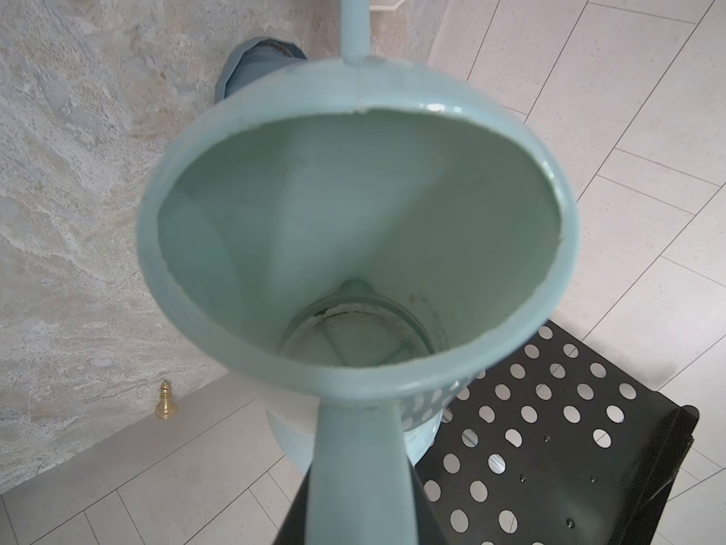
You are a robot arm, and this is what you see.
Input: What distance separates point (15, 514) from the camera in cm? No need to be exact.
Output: 37
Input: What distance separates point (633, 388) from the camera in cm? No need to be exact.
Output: 46
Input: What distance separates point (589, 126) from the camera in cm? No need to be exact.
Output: 47
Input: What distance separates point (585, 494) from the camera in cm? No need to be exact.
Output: 39
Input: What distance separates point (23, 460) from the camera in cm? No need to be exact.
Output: 34
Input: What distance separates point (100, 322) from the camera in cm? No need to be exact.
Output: 33
